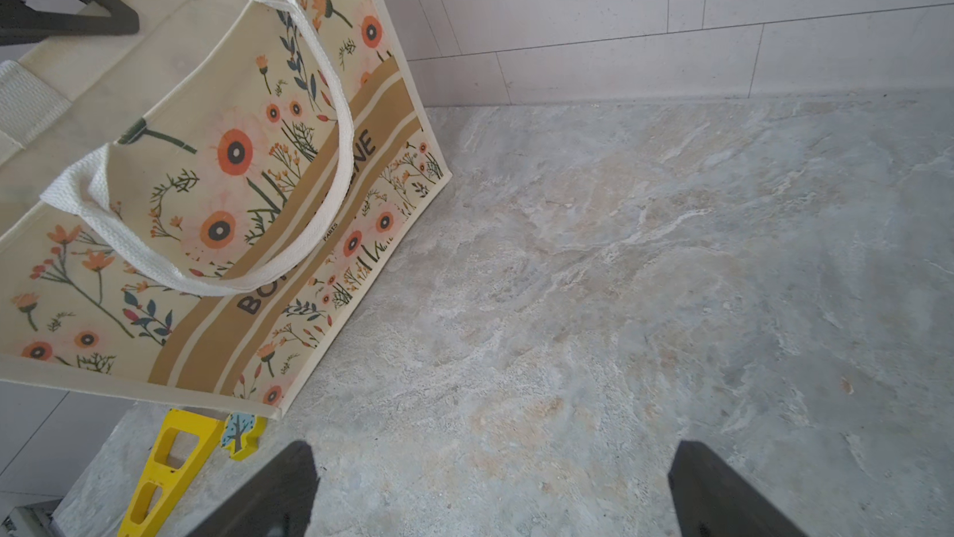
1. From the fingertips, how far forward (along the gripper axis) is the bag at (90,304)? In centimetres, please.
14.7 centimetres
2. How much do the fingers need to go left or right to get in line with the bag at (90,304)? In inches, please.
left 10.7 inches
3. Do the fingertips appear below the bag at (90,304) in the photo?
yes
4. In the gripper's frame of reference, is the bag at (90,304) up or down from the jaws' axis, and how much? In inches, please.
down 2.6 inches
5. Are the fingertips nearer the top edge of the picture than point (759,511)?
yes
